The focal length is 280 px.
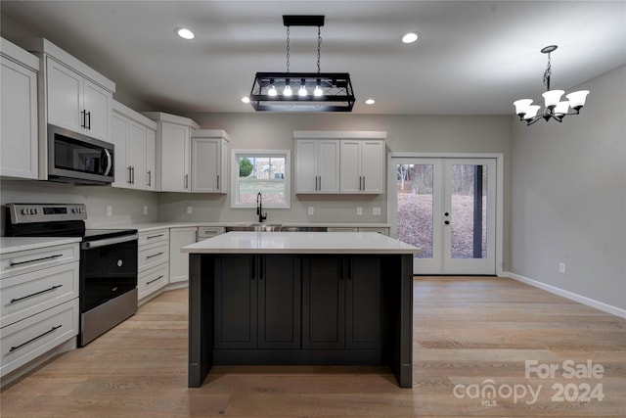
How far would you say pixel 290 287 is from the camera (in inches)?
80.6

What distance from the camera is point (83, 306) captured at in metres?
2.29

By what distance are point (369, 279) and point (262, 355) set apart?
3.17 feet

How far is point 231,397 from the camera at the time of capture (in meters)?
1.73

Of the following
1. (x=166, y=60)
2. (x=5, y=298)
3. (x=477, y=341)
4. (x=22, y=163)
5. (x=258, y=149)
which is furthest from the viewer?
(x=258, y=149)

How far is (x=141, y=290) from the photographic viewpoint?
312cm

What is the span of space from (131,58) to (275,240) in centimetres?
258

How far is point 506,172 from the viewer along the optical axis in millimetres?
4660

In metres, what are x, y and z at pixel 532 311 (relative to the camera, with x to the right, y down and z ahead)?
(2.47, 1.15, 3.14)

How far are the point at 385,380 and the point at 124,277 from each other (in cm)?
257

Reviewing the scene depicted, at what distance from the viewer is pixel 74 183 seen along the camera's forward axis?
2723 mm

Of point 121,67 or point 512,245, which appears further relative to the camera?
point 512,245

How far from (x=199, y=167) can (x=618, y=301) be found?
5464mm

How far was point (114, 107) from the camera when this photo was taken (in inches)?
123

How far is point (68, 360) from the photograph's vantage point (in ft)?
6.95

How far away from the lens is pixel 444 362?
2.12m

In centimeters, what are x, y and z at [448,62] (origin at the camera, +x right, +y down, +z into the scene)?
(144, -156, 297)

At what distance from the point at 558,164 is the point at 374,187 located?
8.01 feet

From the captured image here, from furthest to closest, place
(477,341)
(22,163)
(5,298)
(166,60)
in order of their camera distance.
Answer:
1. (166,60)
2. (477,341)
3. (22,163)
4. (5,298)

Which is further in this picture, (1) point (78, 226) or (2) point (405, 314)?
(1) point (78, 226)

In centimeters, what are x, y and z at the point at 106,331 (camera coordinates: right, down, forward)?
(-189, 112, 256)

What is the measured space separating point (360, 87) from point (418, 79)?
2.28ft

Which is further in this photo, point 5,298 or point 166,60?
point 166,60
